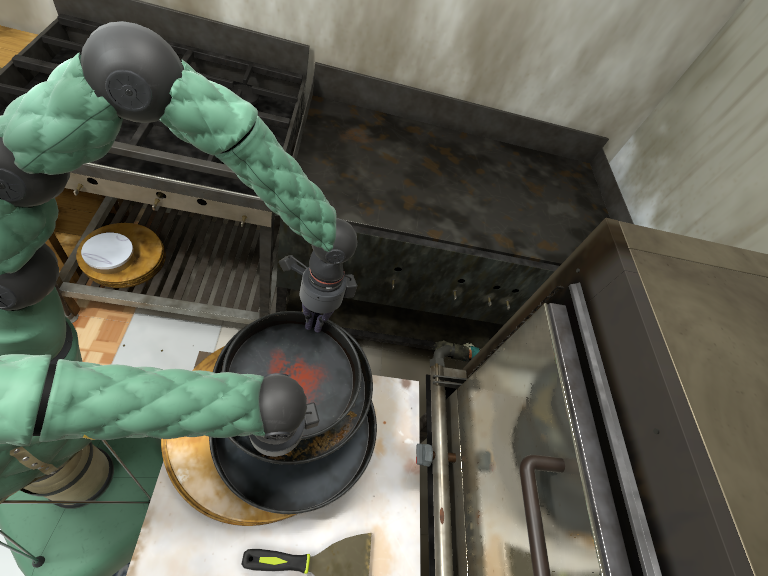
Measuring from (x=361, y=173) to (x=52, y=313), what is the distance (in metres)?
0.952

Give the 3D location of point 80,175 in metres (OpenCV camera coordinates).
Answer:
(-0.797, -0.296, 1.121)

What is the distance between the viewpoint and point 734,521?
375 mm

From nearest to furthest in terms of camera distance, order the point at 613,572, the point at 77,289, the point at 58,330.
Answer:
the point at 613,572
the point at 58,330
the point at 77,289

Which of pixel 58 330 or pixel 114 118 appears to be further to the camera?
pixel 58 330

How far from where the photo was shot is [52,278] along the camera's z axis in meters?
0.625

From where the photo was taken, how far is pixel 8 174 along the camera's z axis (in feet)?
1.555

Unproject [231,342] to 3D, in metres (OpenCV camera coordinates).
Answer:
(-0.312, 0.111, 0.872)

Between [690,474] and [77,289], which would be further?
[77,289]

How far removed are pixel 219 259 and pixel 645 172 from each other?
1.744 meters

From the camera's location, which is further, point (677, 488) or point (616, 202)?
point (616, 202)

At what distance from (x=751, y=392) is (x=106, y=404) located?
66.6 centimetres

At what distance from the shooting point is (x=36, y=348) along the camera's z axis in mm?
662

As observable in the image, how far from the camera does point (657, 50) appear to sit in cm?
144.2

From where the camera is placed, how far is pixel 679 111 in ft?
4.889

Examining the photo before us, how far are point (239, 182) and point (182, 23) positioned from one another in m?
0.612

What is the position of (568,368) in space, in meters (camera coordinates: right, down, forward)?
(0.247, 0.108, 0.570)

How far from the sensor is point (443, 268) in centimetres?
137.7

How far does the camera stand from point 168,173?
1239 mm

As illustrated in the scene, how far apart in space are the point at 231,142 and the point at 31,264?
344 mm

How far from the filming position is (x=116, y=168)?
3.625 feet

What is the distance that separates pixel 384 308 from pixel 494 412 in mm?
1216

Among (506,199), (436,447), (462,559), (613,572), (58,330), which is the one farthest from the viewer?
(506,199)
